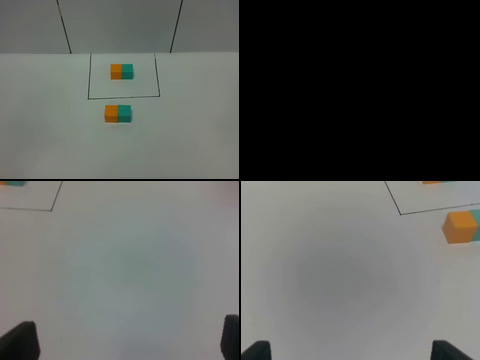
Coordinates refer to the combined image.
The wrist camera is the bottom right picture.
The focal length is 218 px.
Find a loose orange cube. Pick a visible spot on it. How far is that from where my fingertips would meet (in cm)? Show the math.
Where the fingertips would meet: at (356, 351), depth: about 10.2 cm
Loose orange cube: at (459, 226), depth: about 36.6 cm
Forward = object depth - fingertip depth = 36.6 - 10.2 = 26.4 cm
Right of the fingertips: about 18.8 cm
Down from the fingertips: about -11.2 cm
Total distance = sqrt(forward^2 + right^2 + down^2) = sqrt(26.4^2 + 18.8^2 + (-11.2)^2) = 34.3 cm
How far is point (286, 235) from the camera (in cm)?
42.4
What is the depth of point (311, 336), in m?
0.31
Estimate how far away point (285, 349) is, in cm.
29.7
